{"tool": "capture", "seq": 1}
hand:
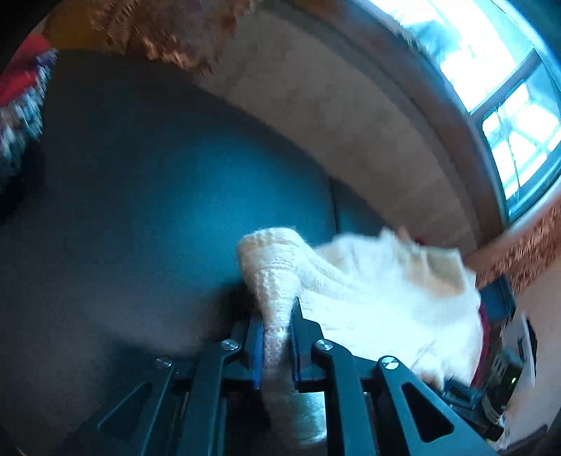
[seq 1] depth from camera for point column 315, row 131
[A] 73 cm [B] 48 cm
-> A
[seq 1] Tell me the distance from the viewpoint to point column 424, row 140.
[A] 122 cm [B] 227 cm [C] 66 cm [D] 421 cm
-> C
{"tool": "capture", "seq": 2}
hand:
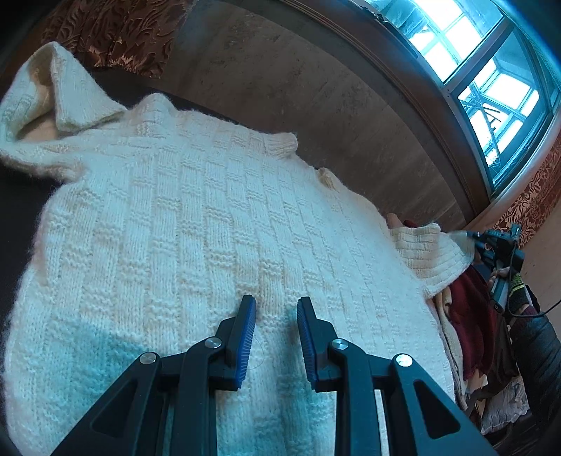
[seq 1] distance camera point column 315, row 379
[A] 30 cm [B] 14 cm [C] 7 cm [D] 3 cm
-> C
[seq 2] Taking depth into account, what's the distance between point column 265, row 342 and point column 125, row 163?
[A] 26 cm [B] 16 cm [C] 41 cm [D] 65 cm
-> B
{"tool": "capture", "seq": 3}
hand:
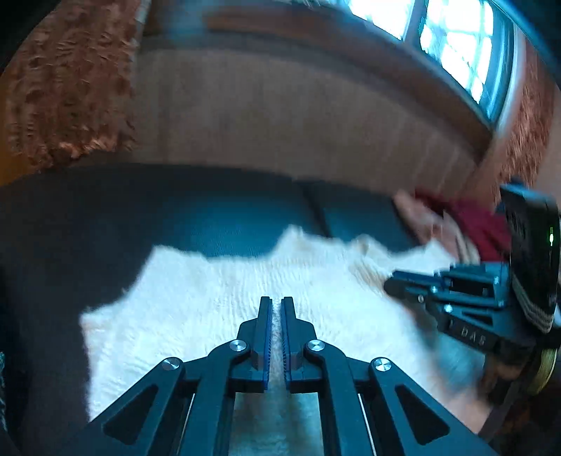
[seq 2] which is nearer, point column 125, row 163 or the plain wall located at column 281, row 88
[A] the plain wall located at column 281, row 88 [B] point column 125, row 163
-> B
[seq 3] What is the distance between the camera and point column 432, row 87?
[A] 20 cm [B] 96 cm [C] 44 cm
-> C
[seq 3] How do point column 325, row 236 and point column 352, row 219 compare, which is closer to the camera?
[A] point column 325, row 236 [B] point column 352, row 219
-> A
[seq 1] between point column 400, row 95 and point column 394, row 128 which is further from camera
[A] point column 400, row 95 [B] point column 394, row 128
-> B
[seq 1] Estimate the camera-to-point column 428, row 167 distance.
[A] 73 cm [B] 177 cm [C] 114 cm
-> A
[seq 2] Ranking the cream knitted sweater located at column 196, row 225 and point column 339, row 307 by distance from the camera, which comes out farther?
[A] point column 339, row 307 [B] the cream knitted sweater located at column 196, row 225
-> A
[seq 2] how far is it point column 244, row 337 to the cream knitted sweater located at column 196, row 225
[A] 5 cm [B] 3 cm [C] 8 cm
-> C
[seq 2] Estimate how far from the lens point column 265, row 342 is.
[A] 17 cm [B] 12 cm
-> B
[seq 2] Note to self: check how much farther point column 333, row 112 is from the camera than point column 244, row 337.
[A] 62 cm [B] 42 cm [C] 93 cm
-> B
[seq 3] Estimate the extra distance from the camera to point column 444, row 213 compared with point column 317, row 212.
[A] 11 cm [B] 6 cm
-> B
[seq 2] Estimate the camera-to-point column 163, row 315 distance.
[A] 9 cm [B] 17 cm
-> A
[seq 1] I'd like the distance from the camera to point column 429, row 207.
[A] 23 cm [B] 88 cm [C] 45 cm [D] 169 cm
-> B
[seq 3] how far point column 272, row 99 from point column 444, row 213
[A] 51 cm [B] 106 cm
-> A
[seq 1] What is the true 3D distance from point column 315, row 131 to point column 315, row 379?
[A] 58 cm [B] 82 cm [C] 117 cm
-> B
